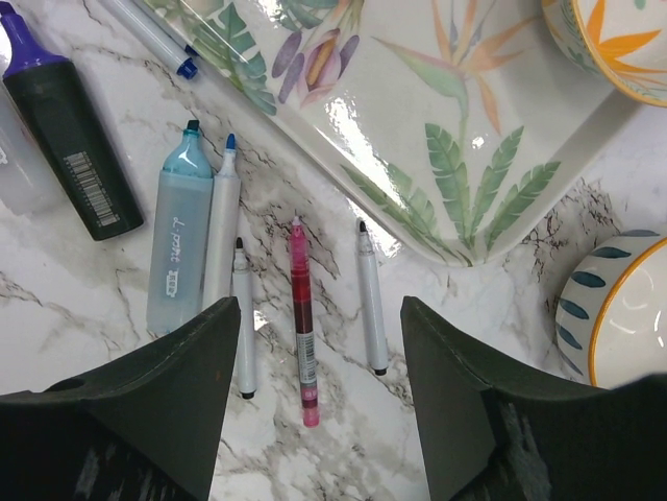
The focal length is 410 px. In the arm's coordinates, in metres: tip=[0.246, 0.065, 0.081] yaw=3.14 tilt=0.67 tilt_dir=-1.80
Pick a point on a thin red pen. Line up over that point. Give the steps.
Thin red pen: at (297, 239)
Spot straight below the gripper: (302, 265)
Gap right in the picture ≈ -0.002 m
Gap up in the picture ≈ 0.013 m
Picture right, in the arm's axes = (cos(yaw), sin(yaw)) = (cos(3.14), sin(3.14)) = (-1.000, 0.002)
Picture up, in the arm's axes = (-sin(yaw), cos(yaw)) = (-0.002, -1.000)
Move = gap right × picture right + gap up × picture up = -0.002 × (-1.000, 0.002) + 0.013 × (-0.002, -1.000) = (0.002, -0.013) m
New position = tip + move = (0.246, 0.065) + (0.002, -0.013) = (0.248, 0.052) m
Length of the move = √(0.002² + (-0.013)²) = 0.013 m
Already lined up (within 0.02 m)? 0.013 < 0.02, so yes
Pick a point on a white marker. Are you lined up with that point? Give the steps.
White marker: at (371, 302)
Spot straight below the gripper: (302, 265)
Gap right in the picture ≈ 0.037 m
Gap up in the picture ≈ -0.023 m
Picture right, in the arm's axes = (cos(yaw), sin(yaw)) = (cos(3.14), sin(3.14)) = (-1.000, 0.002)
Picture up, in the arm's axes = (-sin(yaw), cos(yaw)) = (-0.002, -1.000)
Move = gap right × picture right + gap up × picture up = 0.037 × (-1.000, 0.002) + (-0.023) × (-0.002, -1.000) = (-0.037, 0.023) m
New position = tip + move = (0.246, 0.065) + (-0.037, 0.023) = (0.209, 0.088) m
Length of the move = √((-0.037)² + 0.023²) = 0.044 m
Lined up (within 0.02 m)? 0.044 ≥ 0.02, so no
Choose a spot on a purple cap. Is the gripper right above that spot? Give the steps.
Purple cap: at (28, 54)
Spot straight below the gripper: (302, 265)
Gap right in the picture ≈ -0.107 m
Gap up in the picture ≈ 0.095 m
Picture right, in the arm's axes = (cos(yaw), sin(yaw)) = (cos(3.14), sin(3.14)) = (-1.000, 0.002)
Picture up, in the arm's axes = (-sin(yaw), cos(yaw)) = (-0.002, -1.000)
Move = gap right × picture right + gap up × picture up = -0.107 × (-1.000, 0.002) + 0.095 × (-0.002, -1.000) = (0.107, -0.095) m
New position = tip + move = (0.246, 0.065) + (0.107, -0.095) = (0.353, -0.030) m
Length of the move = √(0.107² + (-0.095)²) = 0.143 m
Lined up (within 0.02 m)? 0.143 ≥ 0.02, so no
